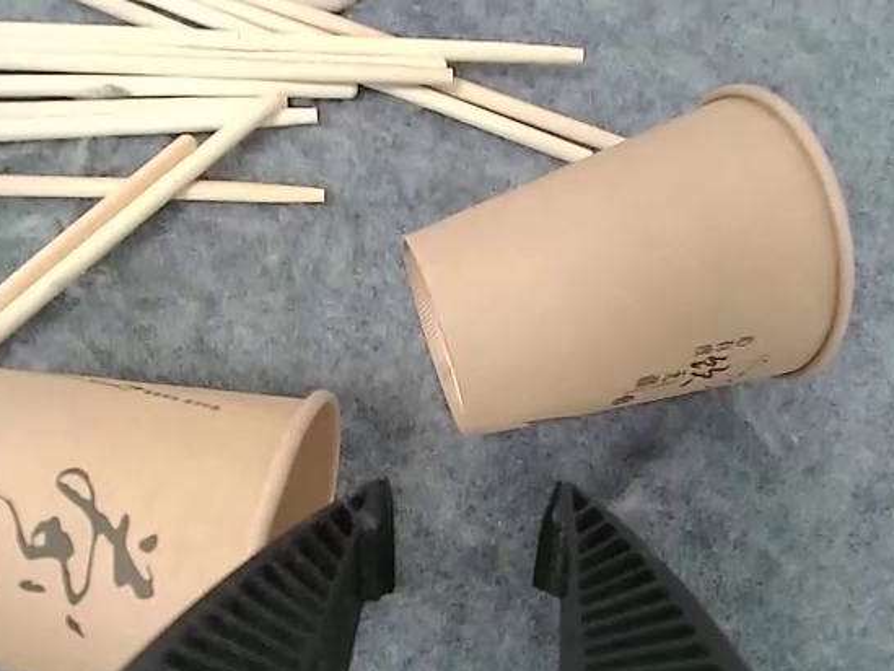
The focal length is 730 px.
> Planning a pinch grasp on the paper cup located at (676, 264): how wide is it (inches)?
2.3
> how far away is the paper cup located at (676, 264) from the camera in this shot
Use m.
0.156
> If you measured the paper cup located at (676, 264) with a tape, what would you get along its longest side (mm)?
104
